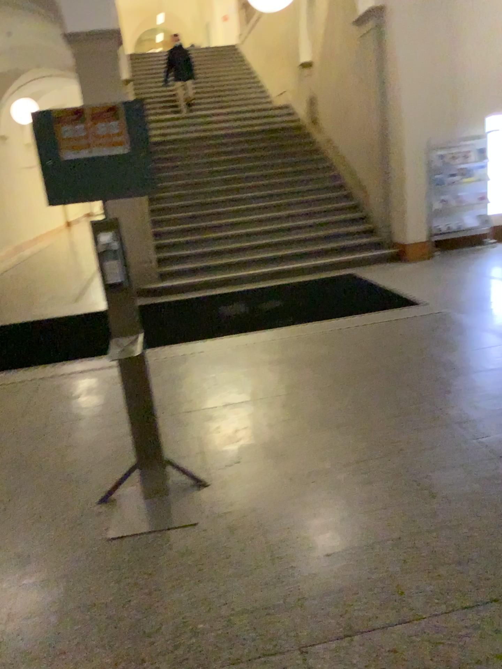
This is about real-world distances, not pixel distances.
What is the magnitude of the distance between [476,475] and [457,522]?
38cm

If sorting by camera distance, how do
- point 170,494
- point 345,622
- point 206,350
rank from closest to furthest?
1. point 345,622
2. point 170,494
3. point 206,350

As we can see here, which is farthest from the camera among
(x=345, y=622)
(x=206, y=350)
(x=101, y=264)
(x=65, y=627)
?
(x=206, y=350)

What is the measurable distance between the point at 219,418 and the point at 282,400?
1.44 ft

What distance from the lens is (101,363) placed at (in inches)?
185

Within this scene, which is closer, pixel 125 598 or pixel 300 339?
pixel 125 598

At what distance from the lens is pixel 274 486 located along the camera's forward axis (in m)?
2.64

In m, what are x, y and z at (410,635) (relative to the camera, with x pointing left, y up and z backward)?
(-0.51, -0.97, -1.74)

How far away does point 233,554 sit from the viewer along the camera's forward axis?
220cm

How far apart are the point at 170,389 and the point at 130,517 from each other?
149cm

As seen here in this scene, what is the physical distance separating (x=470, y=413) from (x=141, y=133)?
2288 mm

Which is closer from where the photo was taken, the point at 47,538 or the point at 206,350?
the point at 47,538

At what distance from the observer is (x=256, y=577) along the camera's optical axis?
206 cm

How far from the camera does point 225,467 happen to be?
285 cm

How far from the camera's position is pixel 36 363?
15.9 ft

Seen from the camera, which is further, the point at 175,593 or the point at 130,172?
the point at 130,172

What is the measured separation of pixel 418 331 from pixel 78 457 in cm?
285

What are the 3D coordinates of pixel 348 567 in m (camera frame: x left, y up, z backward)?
(-0.36, -0.89, -2.06)

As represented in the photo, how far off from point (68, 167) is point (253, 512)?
5.69 ft

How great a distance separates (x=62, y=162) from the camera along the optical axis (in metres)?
2.44

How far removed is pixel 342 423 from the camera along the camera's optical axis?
318 centimetres

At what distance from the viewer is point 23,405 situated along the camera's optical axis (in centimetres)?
398

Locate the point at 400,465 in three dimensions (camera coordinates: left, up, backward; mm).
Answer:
(-727, -668, -2680)
